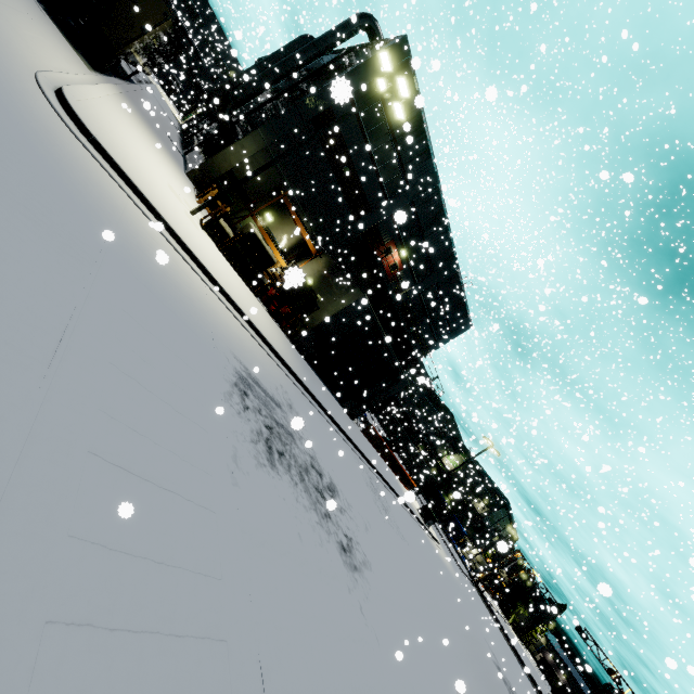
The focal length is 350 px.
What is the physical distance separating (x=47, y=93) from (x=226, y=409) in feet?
26.4

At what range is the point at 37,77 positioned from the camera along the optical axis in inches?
304

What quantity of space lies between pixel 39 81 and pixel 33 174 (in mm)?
4486

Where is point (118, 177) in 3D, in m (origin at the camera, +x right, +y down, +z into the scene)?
(-5.80, -4.31, 8.82)

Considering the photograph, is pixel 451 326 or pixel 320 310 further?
pixel 451 326

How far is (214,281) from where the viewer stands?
37.1 ft

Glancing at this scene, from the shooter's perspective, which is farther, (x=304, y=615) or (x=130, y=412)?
(x=304, y=615)

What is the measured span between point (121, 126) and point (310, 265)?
13567mm

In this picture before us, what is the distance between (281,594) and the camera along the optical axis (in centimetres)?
482

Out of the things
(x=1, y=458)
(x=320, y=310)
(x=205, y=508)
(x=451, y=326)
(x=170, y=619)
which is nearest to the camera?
(x=1, y=458)

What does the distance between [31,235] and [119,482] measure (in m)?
3.40

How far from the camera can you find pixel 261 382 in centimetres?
1023

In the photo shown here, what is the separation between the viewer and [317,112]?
20391mm

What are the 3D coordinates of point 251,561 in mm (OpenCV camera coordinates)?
(-1283, 2864, 4641)

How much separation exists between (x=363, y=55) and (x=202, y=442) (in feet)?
88.2

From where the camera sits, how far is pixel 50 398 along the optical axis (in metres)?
3.25

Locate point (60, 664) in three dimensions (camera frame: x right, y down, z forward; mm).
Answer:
(-1803, 1994, 2182)

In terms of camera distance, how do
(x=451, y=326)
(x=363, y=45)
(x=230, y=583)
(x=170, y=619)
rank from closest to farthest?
(x=170, y=619), (x=230, y=583), (x=363, y=45), (x=451, y=326)

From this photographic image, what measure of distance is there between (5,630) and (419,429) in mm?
78362

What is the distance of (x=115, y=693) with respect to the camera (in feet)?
7.79

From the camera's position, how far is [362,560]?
361 inches

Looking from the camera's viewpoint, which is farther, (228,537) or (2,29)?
(2,29)

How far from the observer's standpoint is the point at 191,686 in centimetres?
288
